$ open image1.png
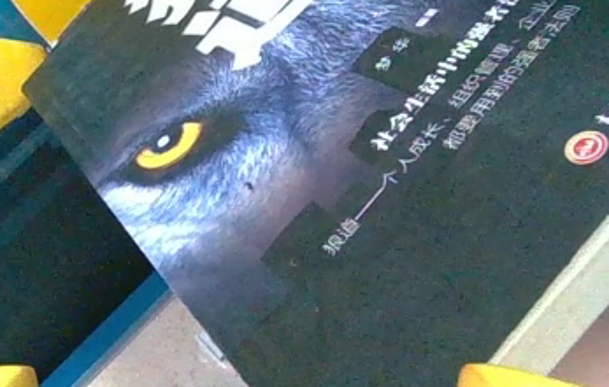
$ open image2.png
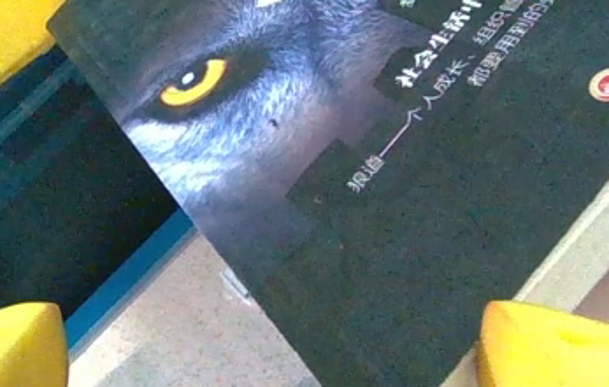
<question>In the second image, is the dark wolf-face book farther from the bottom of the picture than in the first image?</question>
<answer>yes</answer>
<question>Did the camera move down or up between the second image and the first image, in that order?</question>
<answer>up</answer>
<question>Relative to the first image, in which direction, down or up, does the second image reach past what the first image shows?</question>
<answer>down</answer>
